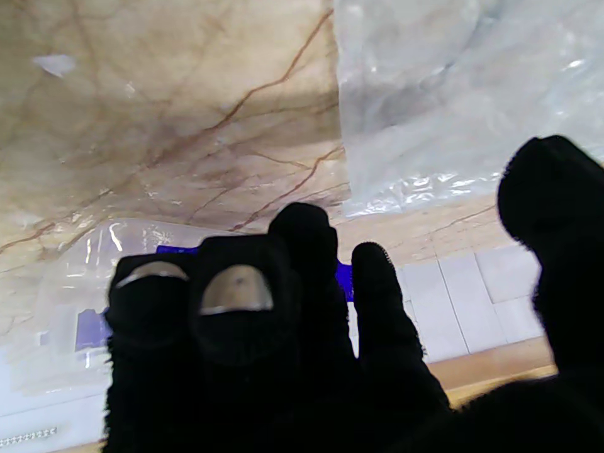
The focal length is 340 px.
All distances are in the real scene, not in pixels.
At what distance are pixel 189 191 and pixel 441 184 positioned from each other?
0.461ft

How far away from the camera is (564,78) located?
12.5 cm

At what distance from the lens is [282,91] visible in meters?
0.108

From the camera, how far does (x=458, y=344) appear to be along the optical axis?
415 mm

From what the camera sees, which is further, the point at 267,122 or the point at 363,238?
the point at 363,238

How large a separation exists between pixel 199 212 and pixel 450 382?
37.1 cm

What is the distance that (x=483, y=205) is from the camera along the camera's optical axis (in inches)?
9.99

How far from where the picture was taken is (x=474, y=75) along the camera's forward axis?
116mm

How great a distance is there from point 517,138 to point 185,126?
151 mm

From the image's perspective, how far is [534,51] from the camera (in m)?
0.110

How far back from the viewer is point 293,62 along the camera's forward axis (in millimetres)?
98

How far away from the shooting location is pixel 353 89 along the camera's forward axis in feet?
0.368

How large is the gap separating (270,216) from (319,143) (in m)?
0.073

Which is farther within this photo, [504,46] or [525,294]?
[525,294]

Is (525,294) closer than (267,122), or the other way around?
(267,122)

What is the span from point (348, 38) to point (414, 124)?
0.186ft

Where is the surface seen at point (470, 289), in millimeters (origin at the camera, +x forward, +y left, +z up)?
(433, -217, -80)

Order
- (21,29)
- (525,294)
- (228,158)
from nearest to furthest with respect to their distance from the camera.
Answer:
(21,29) < (228,158) < (525,294)

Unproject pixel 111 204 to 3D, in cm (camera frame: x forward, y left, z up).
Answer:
(15.4, 8.4, 1.0)

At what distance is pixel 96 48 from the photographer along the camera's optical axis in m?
0.084

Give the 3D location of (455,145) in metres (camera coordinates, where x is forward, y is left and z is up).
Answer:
(0.160, -0.072, 0.038)

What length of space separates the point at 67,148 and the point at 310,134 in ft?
0.272

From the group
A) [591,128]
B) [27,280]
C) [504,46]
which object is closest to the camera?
[504,46]
